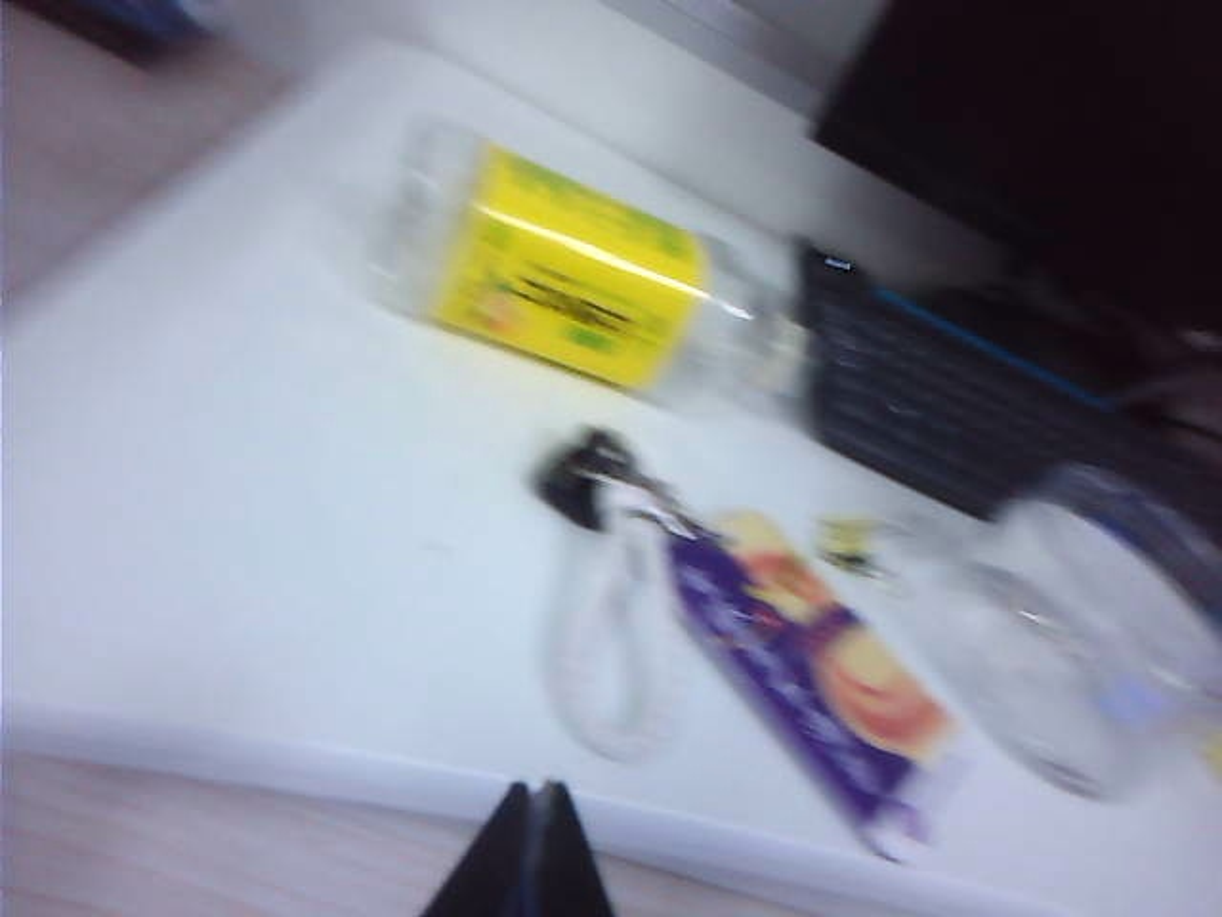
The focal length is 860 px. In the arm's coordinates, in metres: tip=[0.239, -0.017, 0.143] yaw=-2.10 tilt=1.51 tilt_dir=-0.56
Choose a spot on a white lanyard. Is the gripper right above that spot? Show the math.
White lanyard: pixel (608, 648)
Where the gripper would land: below the picture
Gap right in the picture ≈ 0.043 m
Gap up in the picture ≈ 0.109 m
Picture right, in the arm's axes = (cos(yaw), sin(yaw)) = (cos(-2.10), sin(-2.10)) = (-0.505, -0.863)
Picture up, in the arm's axes = (-sin(yaw), cos(yaw)) = (0.863, -0.505)
Move = gap right · picture right + gap up · picture up = 0.043 · (-0.505, -0.863) + 0.109 · (0.863, -0.505) = (0.072, -0.092) m
Goal = tip + move = (0.239, -0.017) + (0.072, -0.092) = (0.311, -0.109) m
Distance to move = √(0.072² + (-0.092)²) = 0.117 m
Lined up (within 0.02 m)? 0.117 ≥ 0.02, so no
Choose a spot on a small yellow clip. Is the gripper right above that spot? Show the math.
Small yellow clip: pixel (854, 547)
Where the gripper would land: below the picture
Gap right in the picture ≈ 0.143 m
Gap up in the picture ≈ 0.204 m
Picture right, in the arm's axes = (cos(yaw), sin(yaw)) = (cos(-2.10), sin(-2.10)) = (-0.505, -0.863)
Picture up, in the arm's axes = (-sin(yaw), cos(yaw)) = (0.863, -0.505)
Move = gap right · picture right + gap up · picture up = 0.143 · (-0.505, -0.863) + 0.204 · (0.863, -0.505) = (0.104, -0.226) m
Goal = tip + move = (0.239, -0.017) + (0.104, -0.226) = (0.343, -0.243) m
Distance to move = √(0.104² + (-0.226)²) = 0.249 m
Lined up (within 0.02 m)? 0.249 ≥ 0.02, so no
